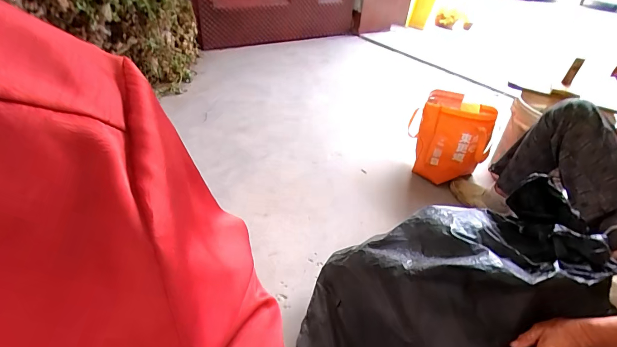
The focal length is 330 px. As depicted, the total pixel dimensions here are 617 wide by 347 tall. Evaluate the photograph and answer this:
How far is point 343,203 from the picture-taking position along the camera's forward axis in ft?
3.535

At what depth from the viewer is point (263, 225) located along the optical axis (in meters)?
1.015

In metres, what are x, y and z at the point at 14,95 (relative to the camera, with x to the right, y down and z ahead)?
(-0.109, -0.029, 0.122)

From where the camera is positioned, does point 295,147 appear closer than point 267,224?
No

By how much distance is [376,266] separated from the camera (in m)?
0.650

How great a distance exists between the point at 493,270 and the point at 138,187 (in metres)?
0.578

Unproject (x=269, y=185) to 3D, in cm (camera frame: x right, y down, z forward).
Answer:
(-14.8, 4.4, 124.6)

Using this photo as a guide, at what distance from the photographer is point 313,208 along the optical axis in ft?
3.536

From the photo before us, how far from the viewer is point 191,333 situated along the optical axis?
173 mm

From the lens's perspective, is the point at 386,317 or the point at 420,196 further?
the point at 420,196

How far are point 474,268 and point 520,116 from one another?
0.959m

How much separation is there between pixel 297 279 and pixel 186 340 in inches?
29.41

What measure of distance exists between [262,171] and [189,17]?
109.0 centimetres

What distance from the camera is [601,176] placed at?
78.3 cm

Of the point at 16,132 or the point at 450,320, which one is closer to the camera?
the point at 16,132

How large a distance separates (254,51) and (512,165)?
199.5 cm

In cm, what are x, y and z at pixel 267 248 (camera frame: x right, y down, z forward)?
(-11.7, 21.8, 95.6)

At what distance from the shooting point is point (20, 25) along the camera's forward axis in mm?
134

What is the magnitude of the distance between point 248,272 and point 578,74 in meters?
1.614

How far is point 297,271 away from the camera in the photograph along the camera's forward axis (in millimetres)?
910

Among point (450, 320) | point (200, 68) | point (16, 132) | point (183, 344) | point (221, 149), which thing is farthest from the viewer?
point (200, 68)

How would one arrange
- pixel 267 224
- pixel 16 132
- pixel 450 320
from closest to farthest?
pixel 16 132, pixel 450 320, pixel 267 224

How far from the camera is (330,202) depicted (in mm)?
1092
